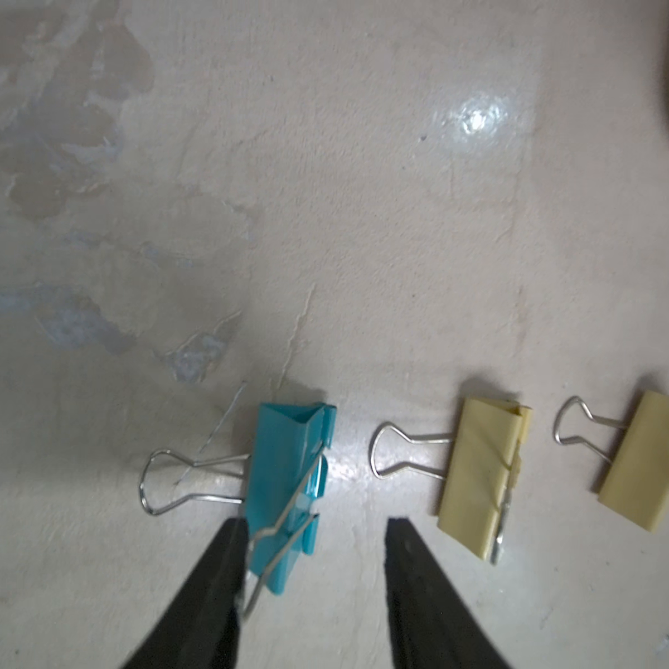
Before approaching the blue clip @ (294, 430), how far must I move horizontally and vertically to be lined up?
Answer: 0.7 centimeters to the left and 1.2 centimeters up
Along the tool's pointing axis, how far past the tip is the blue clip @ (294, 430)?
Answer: 2.3 centimeters
